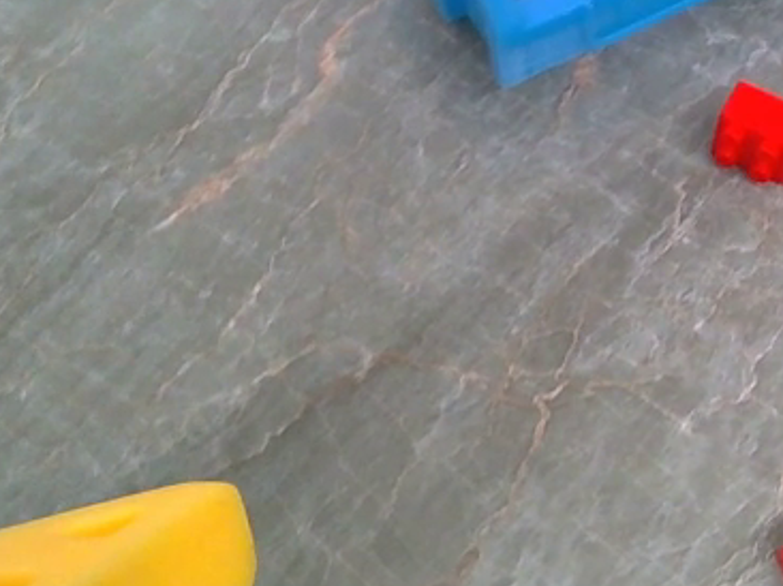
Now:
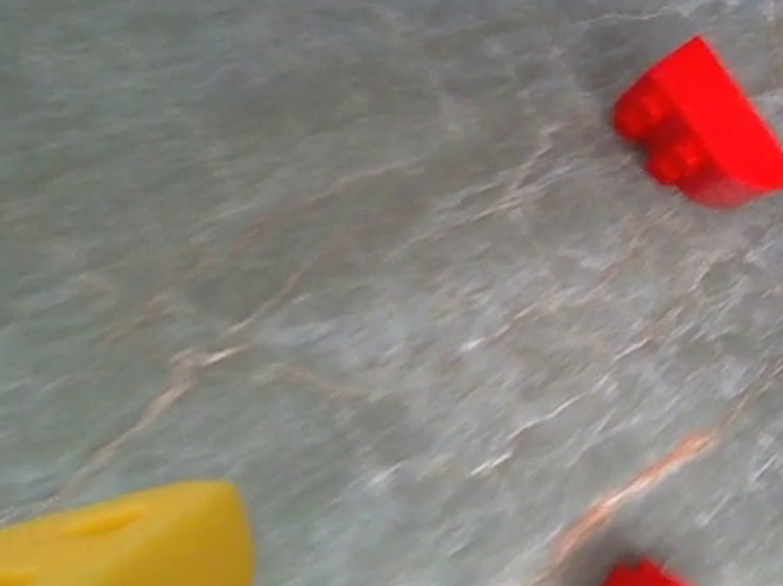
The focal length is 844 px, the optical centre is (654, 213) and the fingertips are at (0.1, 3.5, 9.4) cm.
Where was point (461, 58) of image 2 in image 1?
[608, 169]
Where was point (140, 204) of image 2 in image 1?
[475, 325]
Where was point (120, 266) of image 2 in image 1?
[481, 362]
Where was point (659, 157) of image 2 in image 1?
[754, 165]
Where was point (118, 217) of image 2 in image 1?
[467, 337]
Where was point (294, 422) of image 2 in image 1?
[618, 412]
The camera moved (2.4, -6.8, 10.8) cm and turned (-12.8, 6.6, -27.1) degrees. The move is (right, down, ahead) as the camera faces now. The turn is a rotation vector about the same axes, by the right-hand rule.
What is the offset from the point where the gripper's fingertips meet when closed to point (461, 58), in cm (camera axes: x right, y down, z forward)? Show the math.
In image 1: (608, 169)
Lens distortion: small
With the camera's turn undone = (608, 169) rotated by (12.8, -6.6, 27.1) degrees = (581, -61)
Disparity in x = 581 - 461 = 120 px
Pixels from centre = 581 - 654 = -73 px
Depth = (focal length · move right - pixels from centre · move ahead) / disparity = (844 · 2.4 - (-73) · 10.8) / 120 = (2025.6 - (-788.4)) / 120 = 2814 / 120 = 23.4 cm
Right of the camera = (x - centre x) · depth / focal length = (461 - 654) · 23.4 / 844 = -5.4 cm
Down from the camera = (y - centre y) · depth / focal length = (58 - 213) · 23.4 / 844 = -4.3 cm
Offset = (right, down, depth) - fingertips = (-5.4, -4.3, 23.4) - (0.1, 3.5, 9.4) = (-5.5, -7.8, 14.0) cm
Would the fingertips close on that exact spot? no
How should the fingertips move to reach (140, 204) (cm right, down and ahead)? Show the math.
In image 1: (475, 325)
Lens distortion: small
With the camera's turn undone = (475, 325) rotated by (12.8, -6.6, 27.1) degrees = (384, 22)
Disparity in x = 384 - 140 = 244 px
Pixels from centre = 384 - 654 = -270 px
Depth = (focal length · move right - pixels from centre · move ahead) / disparity = (844 · 2.4 - (-270) · 10.8) / 244 = (2025.6 - (-2916)) / 244 = 4941.6 / 244 = 20.3 cm
Right of the camera = (x - centre x) · depth / focal length = (140 - 654) · 20.3 / 844 = -12.4 cm
Down from the camera = (y - centre y) · depth / focal length = (204 - 213) · 20.3 / 844 = -0.2 cm
Offset = (right, down, depth) - fingertips = (-12.4, -0.2, 20.3) - (0.1, 3.5, 9.4) = (-12.5, -3.7, 10.9) cm
Would the fingertips close on that exact spot? no
